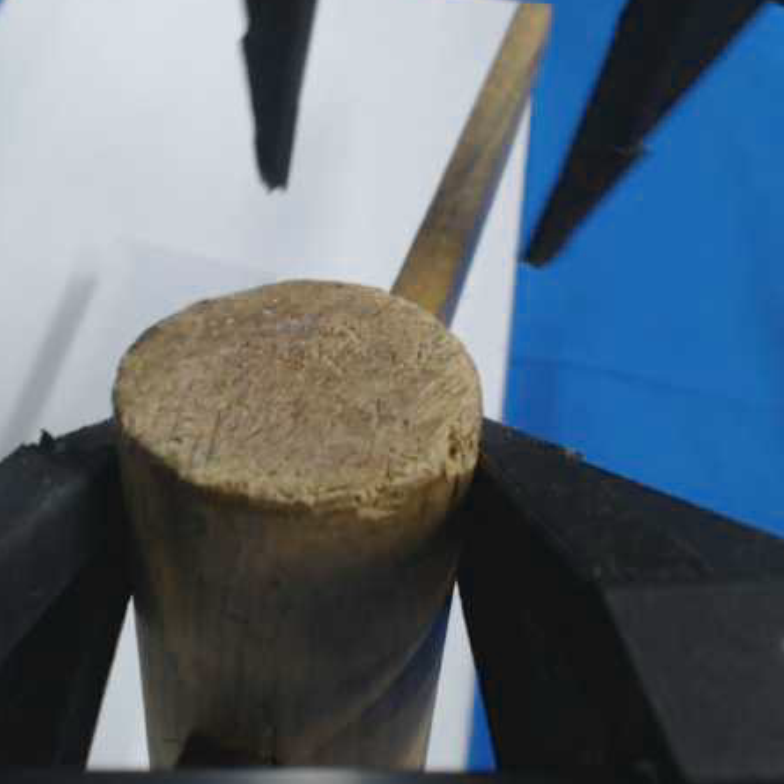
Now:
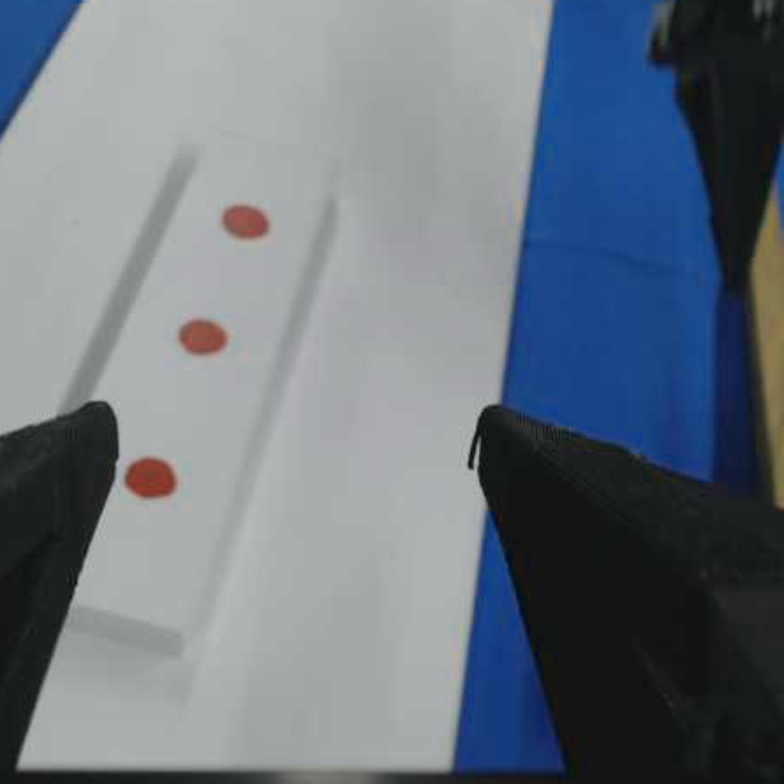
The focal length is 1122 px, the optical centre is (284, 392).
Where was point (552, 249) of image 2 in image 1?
[539, 378]
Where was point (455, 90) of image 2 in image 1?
[418, 169]
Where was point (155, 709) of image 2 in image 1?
out of view
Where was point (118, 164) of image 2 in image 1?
[2, 287]
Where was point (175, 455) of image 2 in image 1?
hidden
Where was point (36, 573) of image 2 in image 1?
on the gripper
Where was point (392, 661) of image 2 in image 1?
out of view
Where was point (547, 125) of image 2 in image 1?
[528, 211]
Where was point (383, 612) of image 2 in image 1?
out of view
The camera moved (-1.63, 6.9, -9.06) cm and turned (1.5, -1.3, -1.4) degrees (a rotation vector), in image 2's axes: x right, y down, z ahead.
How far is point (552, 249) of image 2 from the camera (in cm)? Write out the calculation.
Match in image 1: (539, 378)
Lens distortion: small
Corrected for the turn = (539, 378) rotated by (-1.5, 1.3, 1.4) degrees = (566, 414)
Shift in y = 414 - 249 = 165 px
Pixels from centre = 414 - 392 = 22 px
Depth = (focal length × move down - pixels from centre × move ahead) / shift = (1122 × 6.9 - 22 × (-9.06)) / 165 = (7741.8 - (-199.32)) / 165 = 7941.12 / 165 = 48.1 cm
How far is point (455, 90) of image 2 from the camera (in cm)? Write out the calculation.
Match in image 1: (418, 169)
Lens distortion: small
Corrected for the turn = (418, 169) rotated by (-1.5, 1.3, 1.4) degrees = (448, 202)
Shift in y = 202 - 90 = 112 px
Pixels from centre = 202 - 392 = -190 px
Depth = (focal length × move down - pixels from centre × move ahead) / shift = (1122 × 6.9 - (-190) × (-9.06)) / 112 = (7741.8 - 1721.4) / 112 = 6020.4 / 112 = 53.8 cm
